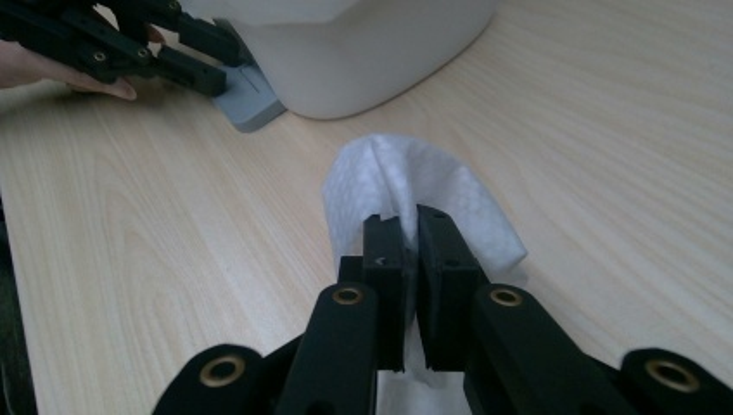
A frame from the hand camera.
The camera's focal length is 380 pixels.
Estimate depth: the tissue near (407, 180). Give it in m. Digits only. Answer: 0.110
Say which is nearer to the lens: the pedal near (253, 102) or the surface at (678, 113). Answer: surface at (678, 113)
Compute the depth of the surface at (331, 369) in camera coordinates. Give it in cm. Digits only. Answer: 5.4
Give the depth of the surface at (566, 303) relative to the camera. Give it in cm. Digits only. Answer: 16.1
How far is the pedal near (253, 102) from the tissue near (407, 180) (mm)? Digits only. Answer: 172
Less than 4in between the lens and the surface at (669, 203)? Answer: No
